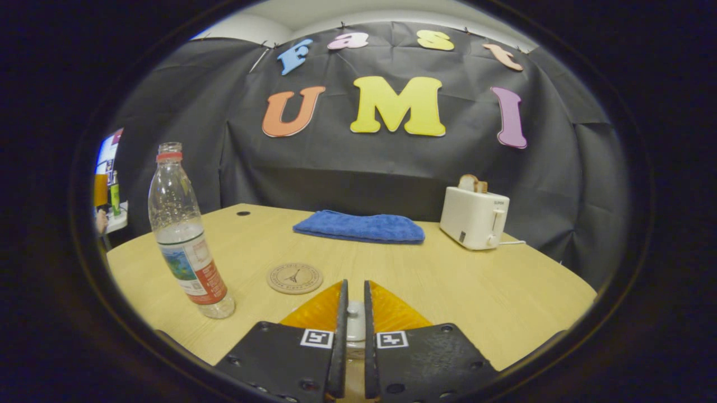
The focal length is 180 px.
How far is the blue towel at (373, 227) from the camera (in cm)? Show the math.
Physical size ≈ 35.9 cm
Opposite edges: (300, 222), (423, 231)
Apparent size = sqrt((423 - 300)^2 + (231 - 222)^2) = 123 px
Depth = focal length * physical size / apparent size = 180 * 35.9 / 123 = 52.5 cm
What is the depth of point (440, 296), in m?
0.240
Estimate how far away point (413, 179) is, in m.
0.630
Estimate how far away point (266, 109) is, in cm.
65.9
